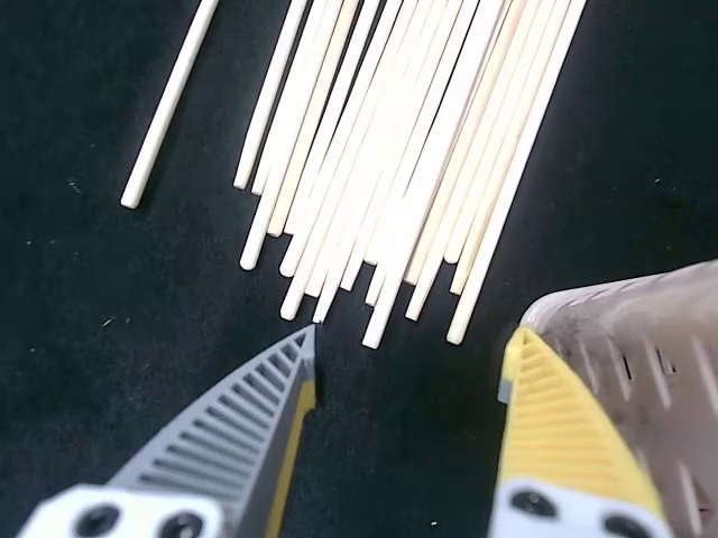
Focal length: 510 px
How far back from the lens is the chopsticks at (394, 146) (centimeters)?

19.3

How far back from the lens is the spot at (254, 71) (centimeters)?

20.0

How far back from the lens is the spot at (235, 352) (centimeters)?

18.2

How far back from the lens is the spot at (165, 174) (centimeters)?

19.3

